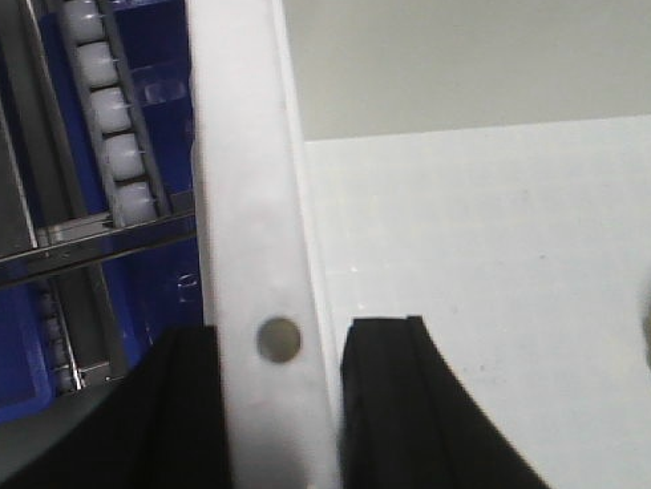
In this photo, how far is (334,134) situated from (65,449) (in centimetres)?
27.2

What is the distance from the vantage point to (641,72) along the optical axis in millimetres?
326

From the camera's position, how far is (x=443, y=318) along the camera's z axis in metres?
0.323

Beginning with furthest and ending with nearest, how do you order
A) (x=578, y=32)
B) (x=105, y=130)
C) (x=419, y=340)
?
(x=105, y=130) > (x=578, y=32) > (x=419, y=340)

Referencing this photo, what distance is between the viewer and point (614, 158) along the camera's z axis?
14.26 inches

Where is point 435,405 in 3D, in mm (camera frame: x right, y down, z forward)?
(14, 21, 88)

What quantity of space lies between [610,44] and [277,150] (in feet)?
0.833

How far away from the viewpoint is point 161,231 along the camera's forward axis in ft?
1.474

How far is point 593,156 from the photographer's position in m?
0.361

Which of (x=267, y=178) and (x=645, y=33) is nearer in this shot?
(x=267, y=178)

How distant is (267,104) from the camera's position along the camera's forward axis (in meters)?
0.099

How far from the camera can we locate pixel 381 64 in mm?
278

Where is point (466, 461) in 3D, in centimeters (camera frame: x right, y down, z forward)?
(1.6, 2.5, 7.8)

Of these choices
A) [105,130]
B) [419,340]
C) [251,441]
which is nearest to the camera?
[251,441]

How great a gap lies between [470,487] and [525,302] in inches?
10.64

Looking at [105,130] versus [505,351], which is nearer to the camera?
[505,351]

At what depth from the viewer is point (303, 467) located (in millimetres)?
79

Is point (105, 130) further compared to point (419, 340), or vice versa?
point (105, 130)

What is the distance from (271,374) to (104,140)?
419 millimetres

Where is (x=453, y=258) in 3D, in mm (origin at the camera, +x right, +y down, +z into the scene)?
(63, 7, 332)

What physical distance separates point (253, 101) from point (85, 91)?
413mm

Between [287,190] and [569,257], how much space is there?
28.1cm

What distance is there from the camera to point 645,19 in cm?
28.0
